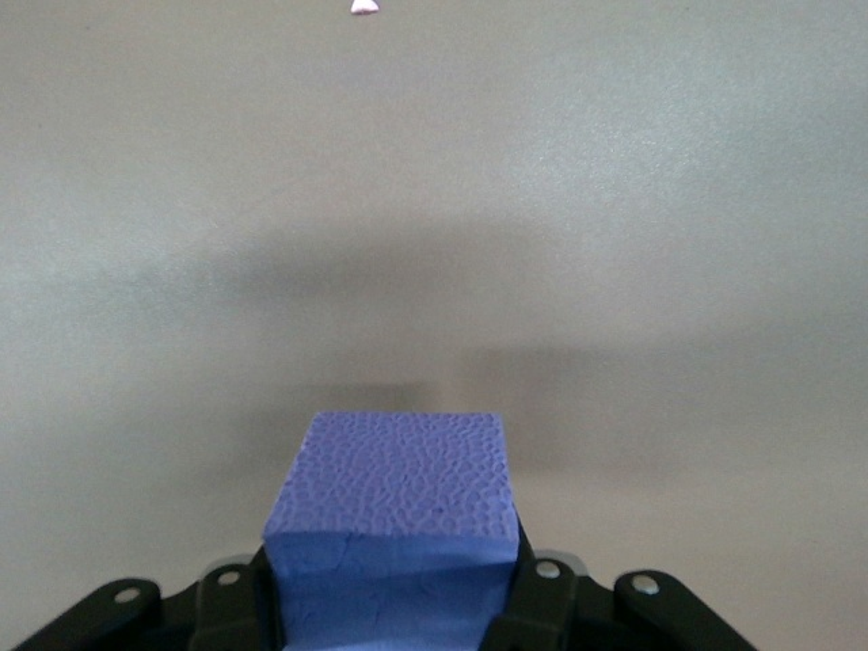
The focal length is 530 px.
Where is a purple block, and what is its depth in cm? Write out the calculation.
Location: (389, 535)
Edge pixels: (265, 531), (517, 531)
Size in pixels = 517 - 265 = 252 px
Real size ≈ 6.0 cm
Distance = focal length × real size / size in pixels = 530 × 6.0 / 252 = 12.6 cm
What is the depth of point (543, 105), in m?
0.206
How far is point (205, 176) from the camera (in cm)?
22.3
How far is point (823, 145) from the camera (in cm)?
20.1
